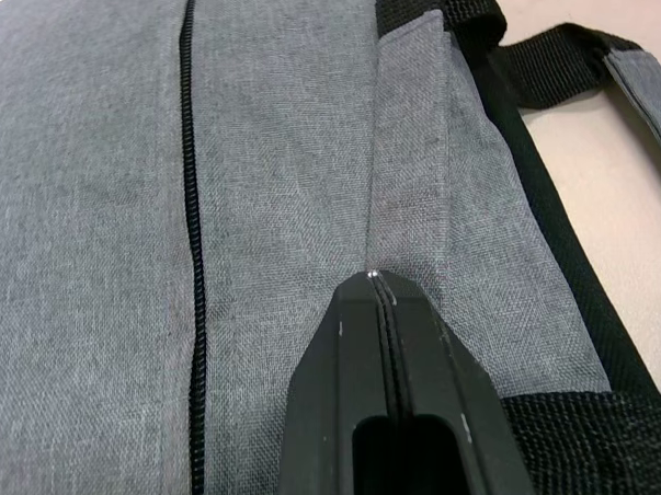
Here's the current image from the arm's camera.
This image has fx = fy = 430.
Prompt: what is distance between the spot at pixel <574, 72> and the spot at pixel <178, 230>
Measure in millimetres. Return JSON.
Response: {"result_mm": 128}

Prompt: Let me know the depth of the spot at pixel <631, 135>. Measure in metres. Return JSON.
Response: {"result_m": 0.128}

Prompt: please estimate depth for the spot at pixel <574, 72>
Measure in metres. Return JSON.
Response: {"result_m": 0.133}

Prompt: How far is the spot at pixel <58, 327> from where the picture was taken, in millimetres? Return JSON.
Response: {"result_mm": 99}

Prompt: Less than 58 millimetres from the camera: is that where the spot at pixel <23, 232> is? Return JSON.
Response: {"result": false}

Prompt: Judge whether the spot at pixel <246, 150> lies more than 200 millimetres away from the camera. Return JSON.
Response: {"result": false}

